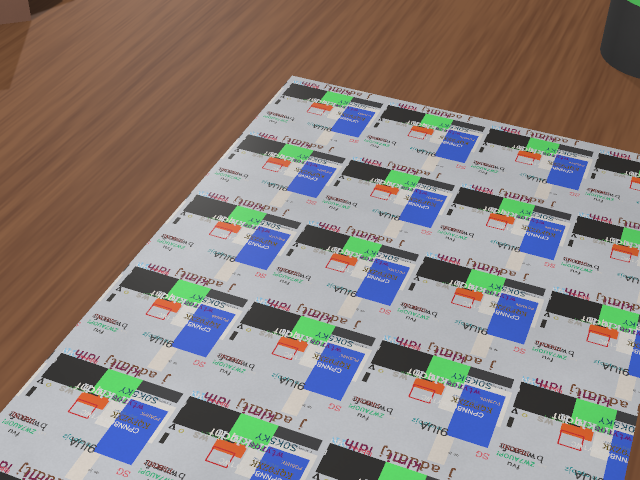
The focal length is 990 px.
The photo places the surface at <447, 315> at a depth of 15.6 inches.
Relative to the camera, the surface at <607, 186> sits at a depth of 18.4 inches.
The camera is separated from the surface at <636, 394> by 14.4 inches.
